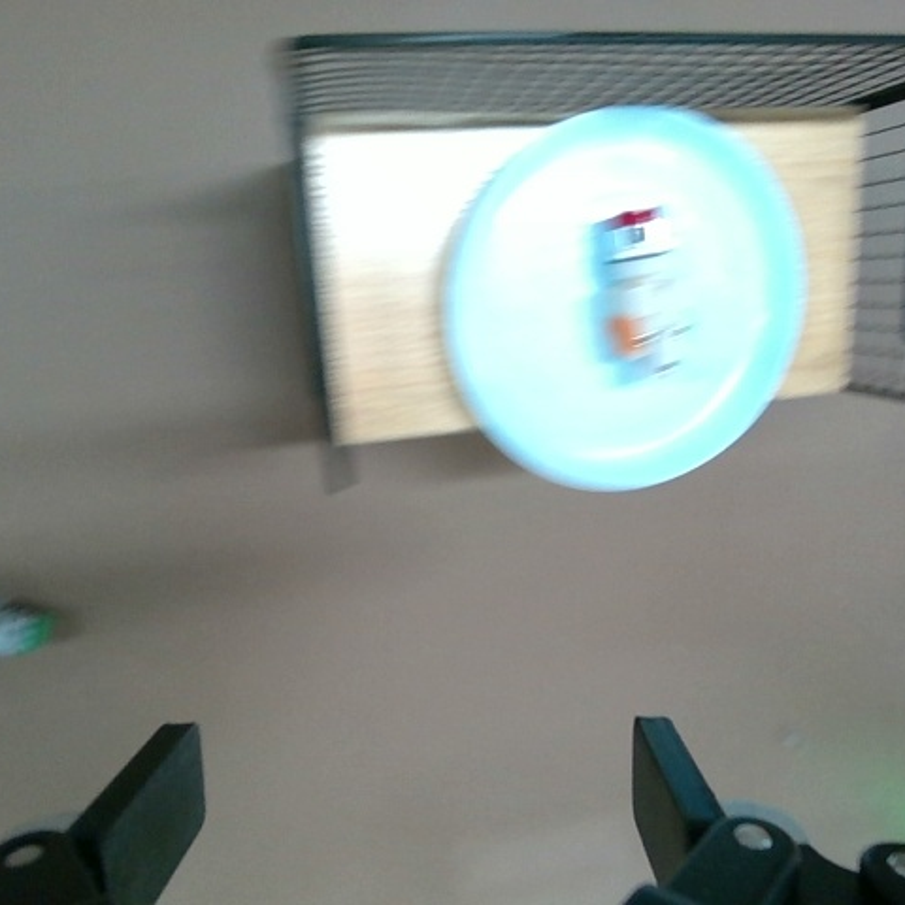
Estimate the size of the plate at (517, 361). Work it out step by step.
Physical span: about 18.5 cm
Edges: (624, 108), (624, 489)
Span in the image = 489 - 108 = 381 px
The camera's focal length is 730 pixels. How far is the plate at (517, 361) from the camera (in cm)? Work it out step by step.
Distance from the camera = focal length * physical span / span in the image = 730 * 18.5 / 381 = 35.4 cm
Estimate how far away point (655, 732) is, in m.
0.139
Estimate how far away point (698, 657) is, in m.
0.636
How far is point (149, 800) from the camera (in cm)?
12.4
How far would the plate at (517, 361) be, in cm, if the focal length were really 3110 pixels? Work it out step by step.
Distance from the camera = focal length * physical span / span in the image = 3110 * 18.5 / 381 = 151.0 cm
